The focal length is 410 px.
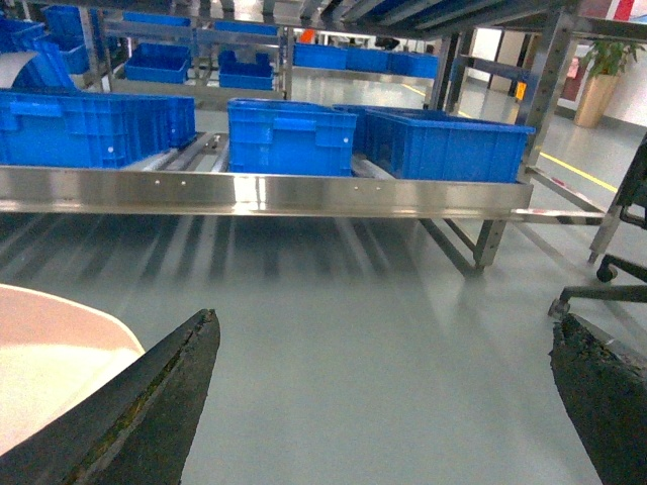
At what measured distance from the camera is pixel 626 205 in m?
1.140

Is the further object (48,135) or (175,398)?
(48,135)

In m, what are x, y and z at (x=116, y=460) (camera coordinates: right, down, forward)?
(-0.034, 0.033, 0.063)

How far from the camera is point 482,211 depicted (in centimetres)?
112.3

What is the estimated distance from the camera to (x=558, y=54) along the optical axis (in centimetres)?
109.4

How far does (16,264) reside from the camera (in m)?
1.162

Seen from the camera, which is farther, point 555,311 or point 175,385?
point 555,311

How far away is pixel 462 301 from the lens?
1262mm

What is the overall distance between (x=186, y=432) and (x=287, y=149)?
3.258 feet

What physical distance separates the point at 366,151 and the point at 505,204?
0.540 metres

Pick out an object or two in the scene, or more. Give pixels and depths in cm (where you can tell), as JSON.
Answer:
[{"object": "shelf", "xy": [262, 194]}, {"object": "tray", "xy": [51, 354], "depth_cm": 24.7}]

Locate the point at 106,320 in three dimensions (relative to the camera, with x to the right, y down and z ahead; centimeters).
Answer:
(-13.9, 4.3, 25.0)

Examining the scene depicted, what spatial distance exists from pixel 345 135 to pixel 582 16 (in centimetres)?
66.2

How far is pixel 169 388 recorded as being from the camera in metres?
0.077

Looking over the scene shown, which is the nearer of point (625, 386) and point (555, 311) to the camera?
point (625, 386)

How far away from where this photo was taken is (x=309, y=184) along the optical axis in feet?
3.295

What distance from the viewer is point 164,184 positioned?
0.926 metres

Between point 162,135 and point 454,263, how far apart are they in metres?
1.086
